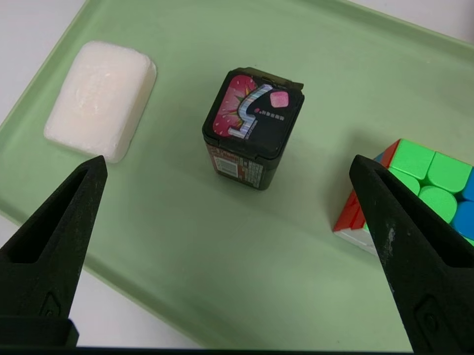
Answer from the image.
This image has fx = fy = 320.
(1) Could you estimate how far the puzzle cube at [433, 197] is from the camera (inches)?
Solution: 6.4 in.
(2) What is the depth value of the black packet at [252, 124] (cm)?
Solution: 15.8 cm.
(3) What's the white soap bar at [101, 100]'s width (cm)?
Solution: 6.3 cm.
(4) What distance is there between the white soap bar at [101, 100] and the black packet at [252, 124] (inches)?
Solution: 4.9 in.
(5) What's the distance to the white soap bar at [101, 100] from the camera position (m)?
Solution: 0.232 m.
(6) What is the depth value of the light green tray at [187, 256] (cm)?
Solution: 22.7 cm.
